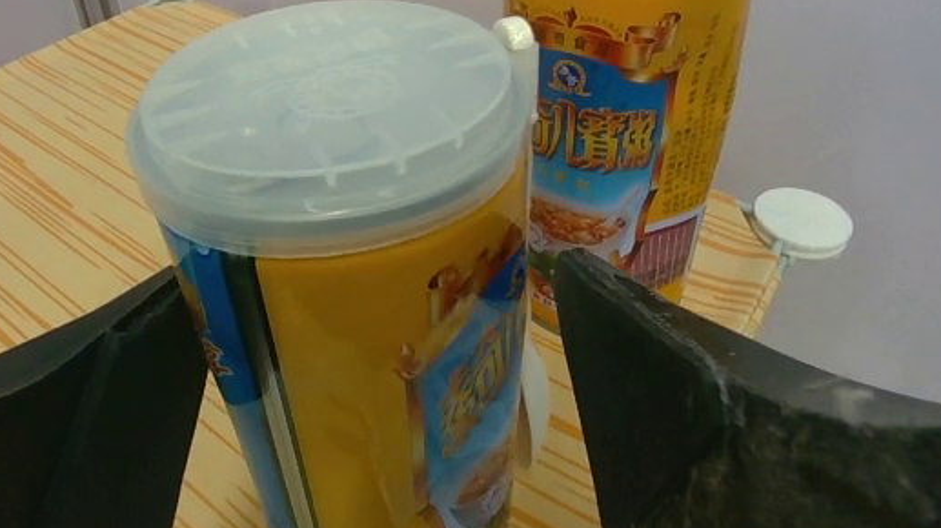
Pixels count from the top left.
Query: Teleop here, how wide is the white corner knob at (799, 223) so I can set the jaws in cm? Leave out the unit.
Result: 3.7
Query: distance from camera to the white corner knob at (799, 223) in cm? Leave out the unit.
Result: 27.8
